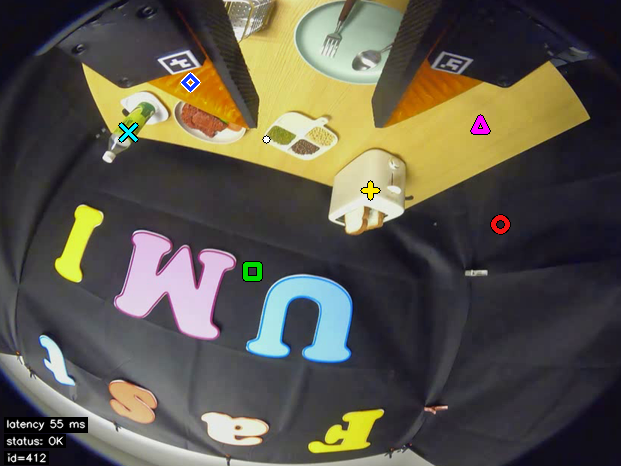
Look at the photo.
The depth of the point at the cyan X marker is 40.6 centimeters.
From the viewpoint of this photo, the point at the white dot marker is 58.2 centimeters away.
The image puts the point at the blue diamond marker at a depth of 8.0 centimeters.
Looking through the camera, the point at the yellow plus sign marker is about 52.9 centimeters away.
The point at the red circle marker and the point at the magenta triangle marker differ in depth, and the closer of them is the point at the magenta triangle marker.
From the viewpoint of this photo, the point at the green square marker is 70.3 centimeters away.
